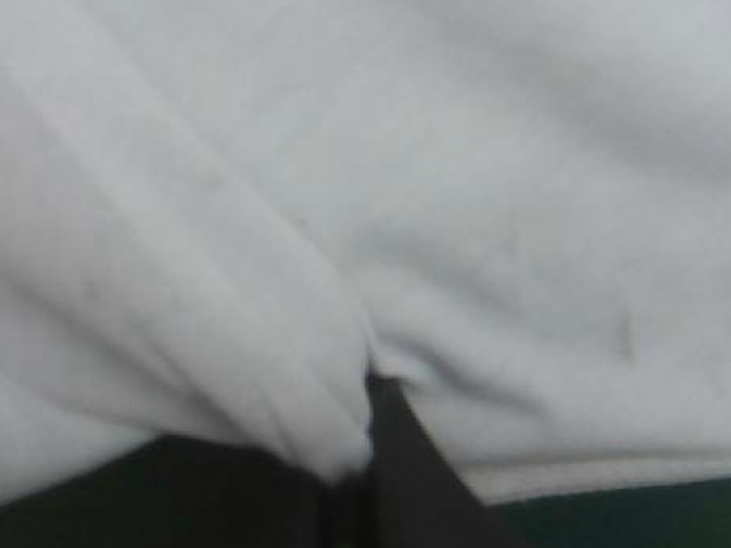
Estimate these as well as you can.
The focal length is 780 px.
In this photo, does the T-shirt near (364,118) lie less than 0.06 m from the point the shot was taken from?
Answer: No
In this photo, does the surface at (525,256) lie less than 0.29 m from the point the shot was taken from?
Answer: Yes
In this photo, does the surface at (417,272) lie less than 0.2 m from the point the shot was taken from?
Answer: Yes
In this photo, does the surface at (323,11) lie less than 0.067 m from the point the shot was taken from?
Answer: No
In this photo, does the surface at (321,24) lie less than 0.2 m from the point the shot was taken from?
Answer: Yes
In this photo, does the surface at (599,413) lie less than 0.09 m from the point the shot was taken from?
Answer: No
